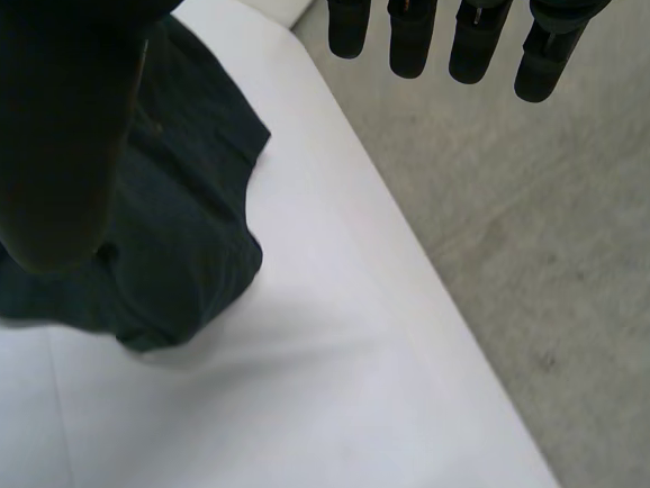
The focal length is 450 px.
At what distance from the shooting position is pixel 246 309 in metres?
0.370

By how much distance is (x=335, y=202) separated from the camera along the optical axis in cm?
59.0

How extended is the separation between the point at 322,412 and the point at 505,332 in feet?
1.194

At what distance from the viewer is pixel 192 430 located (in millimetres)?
283

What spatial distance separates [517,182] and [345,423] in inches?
16.72

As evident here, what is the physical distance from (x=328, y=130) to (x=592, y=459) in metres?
0.583

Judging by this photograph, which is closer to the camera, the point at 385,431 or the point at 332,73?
the point at 385,431

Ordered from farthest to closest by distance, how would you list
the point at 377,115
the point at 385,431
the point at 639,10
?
the point at 377,115, the point at 639,10, the point at 385,431

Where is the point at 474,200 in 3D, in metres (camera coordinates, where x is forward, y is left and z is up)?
(0.658, -0.222, 0.065)

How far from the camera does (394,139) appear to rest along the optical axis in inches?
29.64

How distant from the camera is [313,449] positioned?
0.334 meters

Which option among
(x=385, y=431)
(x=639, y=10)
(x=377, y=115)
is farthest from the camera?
(x=377, y=115)

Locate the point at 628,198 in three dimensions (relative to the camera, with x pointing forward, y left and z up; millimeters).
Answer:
(531, -369, 55)

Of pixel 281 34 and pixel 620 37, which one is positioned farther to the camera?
pixel 281 34

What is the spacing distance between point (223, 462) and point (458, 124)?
57.9cm

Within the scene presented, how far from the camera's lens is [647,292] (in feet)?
1.692

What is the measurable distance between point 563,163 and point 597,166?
40 millimetres

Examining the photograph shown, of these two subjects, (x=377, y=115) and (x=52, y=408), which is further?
(x=377, y=115)

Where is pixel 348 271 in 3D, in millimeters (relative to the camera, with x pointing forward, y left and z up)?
(513, -27, -32)

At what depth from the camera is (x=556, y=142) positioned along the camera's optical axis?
0.586 m

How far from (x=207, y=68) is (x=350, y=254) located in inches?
10.23

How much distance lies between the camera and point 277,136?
0.584 m

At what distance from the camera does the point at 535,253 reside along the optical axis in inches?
23.56
